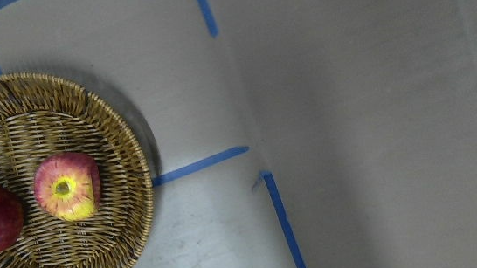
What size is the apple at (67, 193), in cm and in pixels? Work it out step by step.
Actual span ~ 6.8 cm
Endpoints: (67, 152), (67, 220)
Span in pixels = 220 - 152 = 68 px
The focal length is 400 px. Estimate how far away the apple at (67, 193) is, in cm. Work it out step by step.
Depth = focal length * actual span / span in pixels = 400 * 6.8 / 68 = 40.0 cm
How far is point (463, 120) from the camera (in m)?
0.425
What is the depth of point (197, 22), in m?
0.423
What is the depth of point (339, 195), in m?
0.449
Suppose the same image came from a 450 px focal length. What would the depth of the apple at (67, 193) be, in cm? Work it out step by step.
Depth = focal length * actual span / span in pixels = 450 * 6.8 / 68 = 45.0 cm
